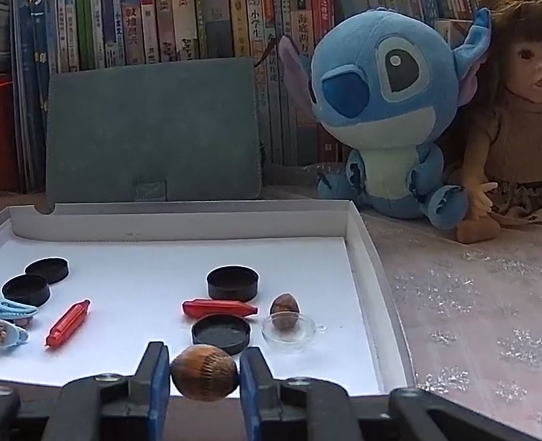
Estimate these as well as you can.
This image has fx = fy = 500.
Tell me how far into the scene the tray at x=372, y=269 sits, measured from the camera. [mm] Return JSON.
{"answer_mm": 324}
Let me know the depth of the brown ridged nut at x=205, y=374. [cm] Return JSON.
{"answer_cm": 13.9}
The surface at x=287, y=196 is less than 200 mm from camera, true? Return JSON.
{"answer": false}
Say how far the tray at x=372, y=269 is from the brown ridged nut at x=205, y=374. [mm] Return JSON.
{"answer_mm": 203}
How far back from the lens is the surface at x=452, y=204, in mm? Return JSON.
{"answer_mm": 404}
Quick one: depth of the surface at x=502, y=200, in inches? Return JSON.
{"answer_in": 17.6}
